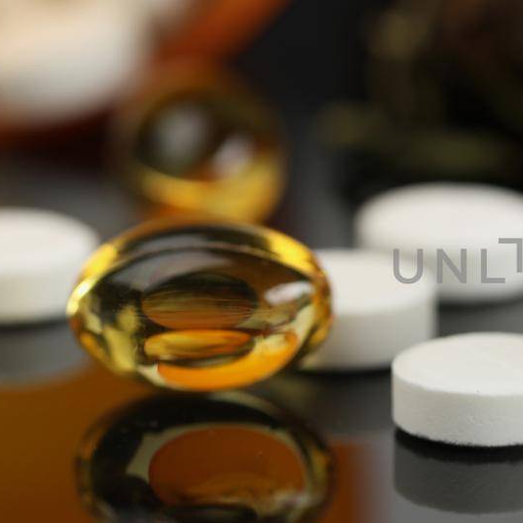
[request] Estimate how far from the lens pixel x=37, y=424 is. Reply in plain English.
[reply] Somewhere near 12.1 cm.
[request] Which object lies further away from the lens, the blurred pill in background located at x=463, y=237 or the white oval tablet located at x=489, y=390? Reply in plain English.
[reply] That would be the blurred pill in background.
[request] How far does the camera sit from the yellow gel capsule located at x=199, y=305? Reply in plain English.
[reply] It's roughly 11.7 cm from the lens.
[request] Please tell me the depth of pixel x=377, y=127 as seen from the camera. Reply in plain English.
[reply] It's 16.6 cm away.
[request] Determine whether pixel x=258, y=255 is positioned at a distance of less than 5 cm from the camera.
[reply] Nope.
[request] what depth is pixel x=265, y=273 at
Reply in plain English.
[reply] Somewhere near 11.9 cm.
